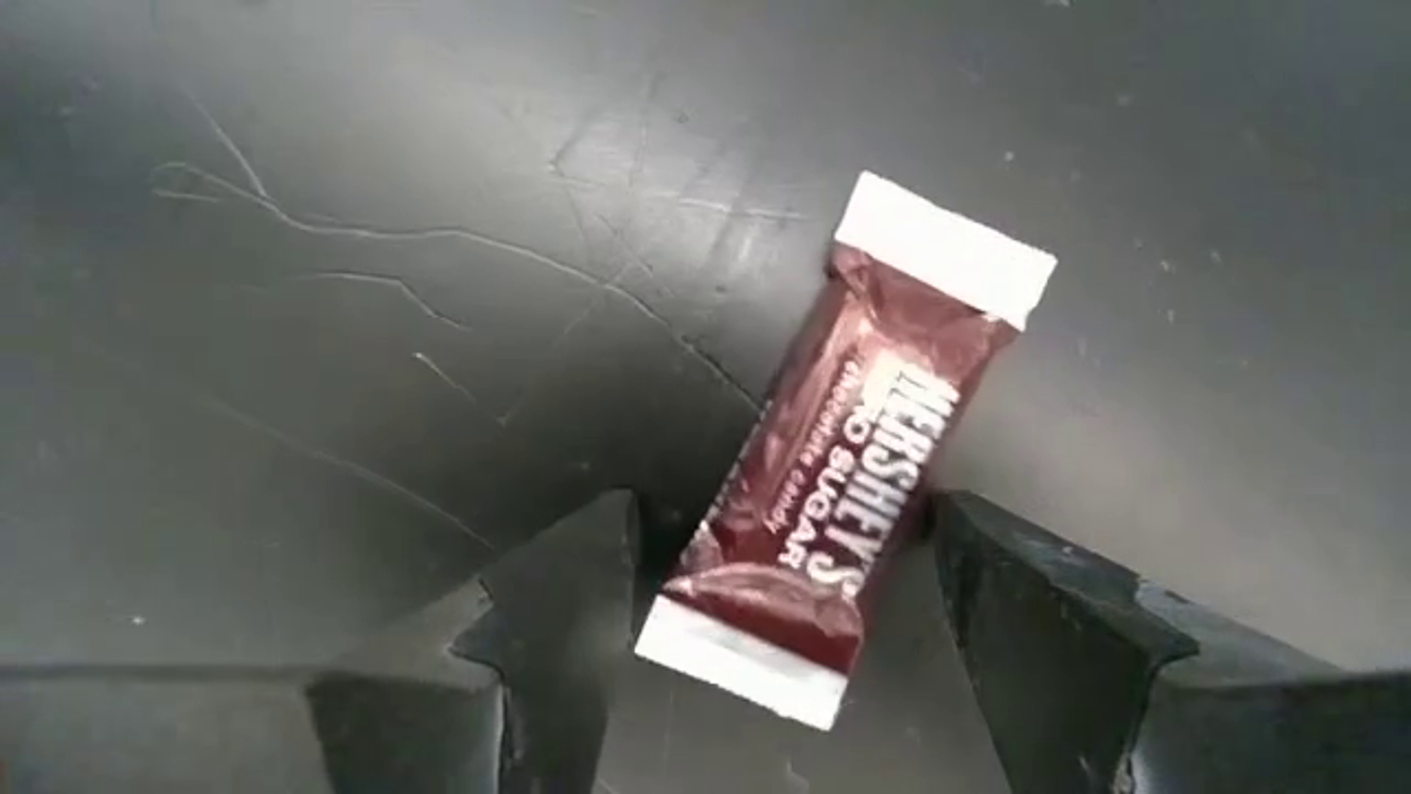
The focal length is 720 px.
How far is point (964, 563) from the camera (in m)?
0.094
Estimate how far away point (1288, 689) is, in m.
0.048
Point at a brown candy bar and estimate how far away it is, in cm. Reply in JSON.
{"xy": [849, 497], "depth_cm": 10.1}
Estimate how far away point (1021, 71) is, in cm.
10.8
